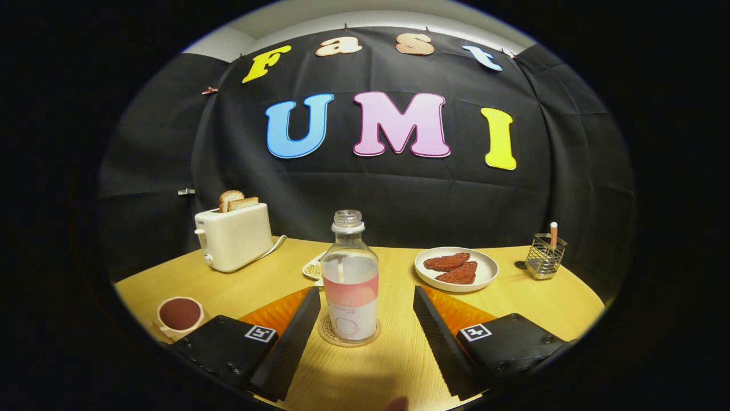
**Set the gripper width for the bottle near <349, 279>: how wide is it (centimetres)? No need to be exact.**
Just about 5 cm.

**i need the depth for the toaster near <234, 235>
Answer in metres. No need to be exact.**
I'd estimate 0.35 m.

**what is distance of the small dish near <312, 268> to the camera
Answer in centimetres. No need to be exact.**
The camera is 36 cm from the small dish near <312, 268>.

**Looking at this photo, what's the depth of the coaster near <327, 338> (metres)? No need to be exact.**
Maybe 0.18 m.

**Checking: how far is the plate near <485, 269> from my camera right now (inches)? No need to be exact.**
It's roughly 14 in from the lens.

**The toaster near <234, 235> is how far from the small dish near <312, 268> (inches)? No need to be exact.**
That's roughly 8 in.

